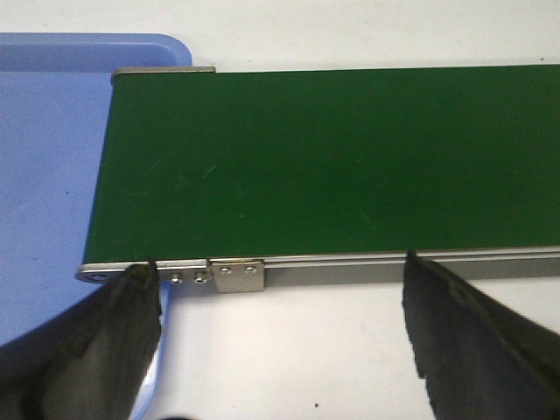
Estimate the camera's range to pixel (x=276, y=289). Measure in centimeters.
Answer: 32.7 centimeters
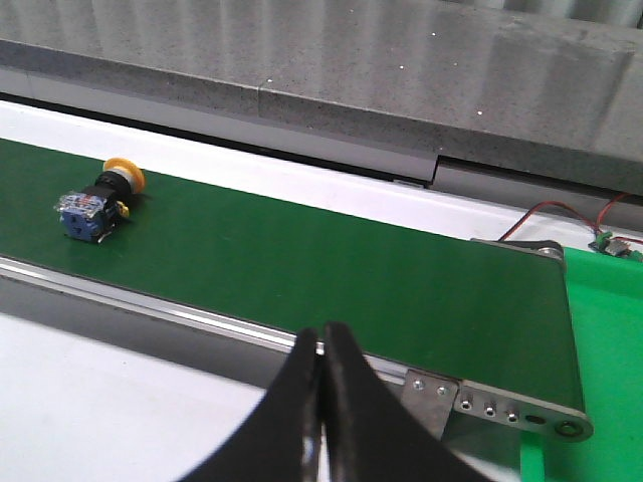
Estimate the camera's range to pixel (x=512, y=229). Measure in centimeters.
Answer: 54.2 centimeters
